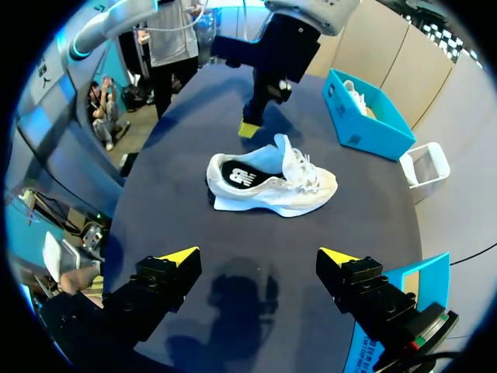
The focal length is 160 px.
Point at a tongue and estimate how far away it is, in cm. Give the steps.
Location: (296, 176)
Opposite edges: (275, 134), (298, 182)
Span in pixels = √((298 - 275)² + (182 - 134)²) = 53 px
True span ≈ 9.3 cm
Depth = focal length × true span / span in pixels = 160 × 9.3 / 53 = 28.1 cm
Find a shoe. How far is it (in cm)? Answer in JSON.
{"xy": [273, 178], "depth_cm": 26.5}
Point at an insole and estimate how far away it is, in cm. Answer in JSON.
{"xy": [241, 175], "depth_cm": 31.3}
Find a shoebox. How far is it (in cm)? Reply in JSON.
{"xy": [380, 132], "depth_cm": 39.4}
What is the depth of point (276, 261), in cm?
31.4
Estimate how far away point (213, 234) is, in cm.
32.8
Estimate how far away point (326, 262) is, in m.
0.095
